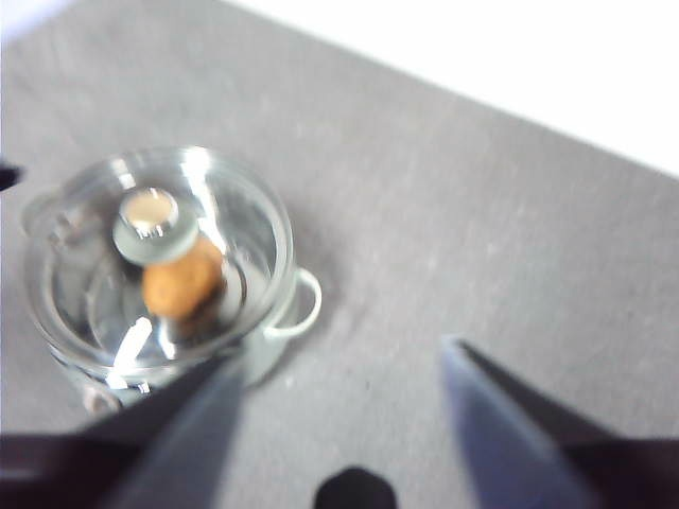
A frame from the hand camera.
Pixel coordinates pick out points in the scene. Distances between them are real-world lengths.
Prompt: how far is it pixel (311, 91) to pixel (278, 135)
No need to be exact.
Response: 0.11 meters.

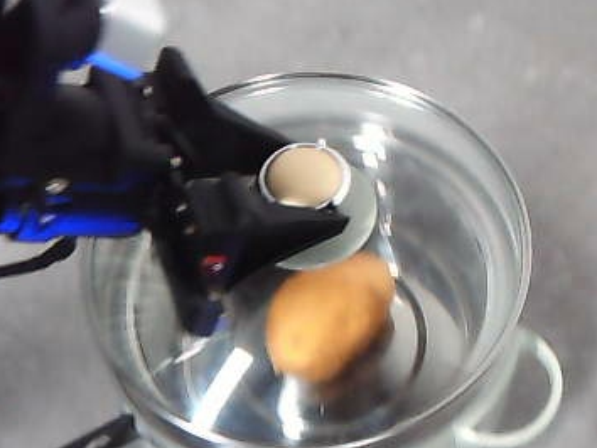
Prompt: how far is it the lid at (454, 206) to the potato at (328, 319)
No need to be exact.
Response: 0.10 meters.

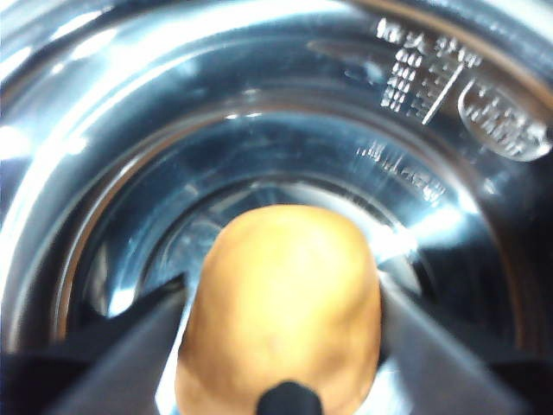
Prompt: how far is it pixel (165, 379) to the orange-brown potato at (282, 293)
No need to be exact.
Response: 0.08 meters.

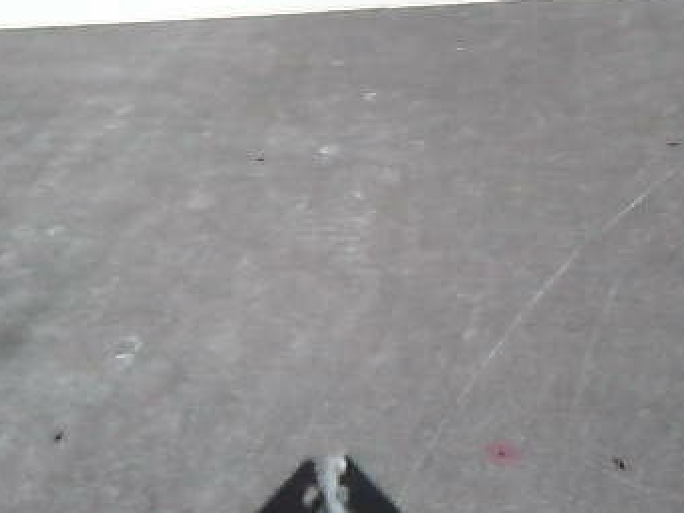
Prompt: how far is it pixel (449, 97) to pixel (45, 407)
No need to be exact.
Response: 0.33 meters.

